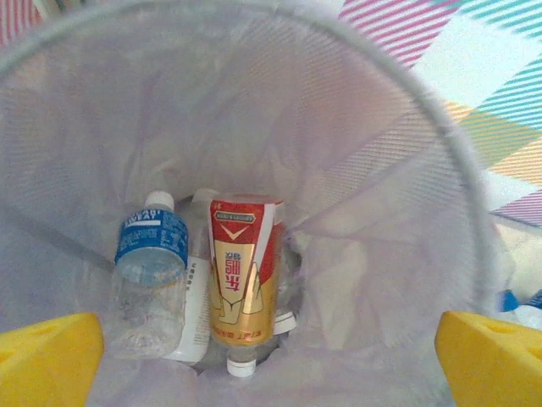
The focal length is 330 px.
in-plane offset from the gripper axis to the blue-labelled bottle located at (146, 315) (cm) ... left by 9.7 / down by 12.5
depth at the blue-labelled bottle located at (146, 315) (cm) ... 26.7
